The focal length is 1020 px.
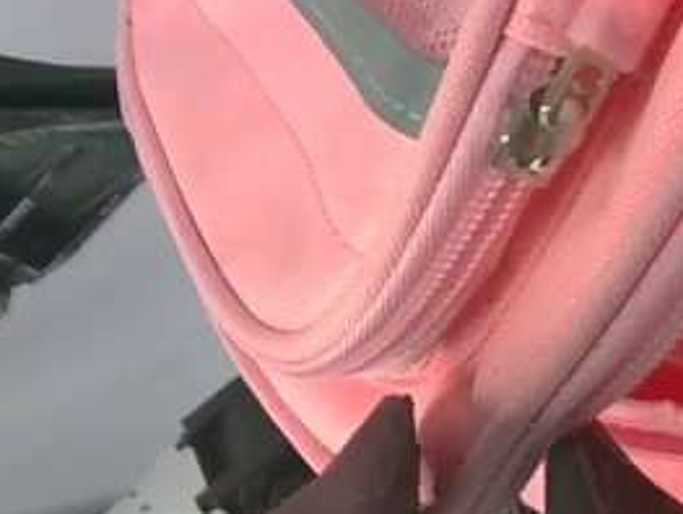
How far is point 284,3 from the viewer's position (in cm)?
17.0

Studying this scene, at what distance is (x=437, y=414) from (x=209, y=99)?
83 millimetres

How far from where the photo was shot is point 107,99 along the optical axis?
0.345 metres

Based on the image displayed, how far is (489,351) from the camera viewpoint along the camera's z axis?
0.123 metres

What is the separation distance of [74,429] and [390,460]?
0.819m

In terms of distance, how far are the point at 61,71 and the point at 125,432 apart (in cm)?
60.9

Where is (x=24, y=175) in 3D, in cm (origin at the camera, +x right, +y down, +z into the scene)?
(-10.1, -2.6, 34.2)

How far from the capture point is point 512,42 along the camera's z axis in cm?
10.4

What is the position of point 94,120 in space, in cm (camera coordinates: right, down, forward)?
(-7.8, -4.4, 33.8)

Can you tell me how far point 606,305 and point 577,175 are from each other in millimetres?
16

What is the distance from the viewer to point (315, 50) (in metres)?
0.161

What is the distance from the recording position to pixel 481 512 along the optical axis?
12.8 cm

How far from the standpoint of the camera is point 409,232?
11.9cm

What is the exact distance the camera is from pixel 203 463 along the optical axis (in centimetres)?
54.8

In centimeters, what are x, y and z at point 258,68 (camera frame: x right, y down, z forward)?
(-1.4, -3.2, 17.7)

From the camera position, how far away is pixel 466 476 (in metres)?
0.125
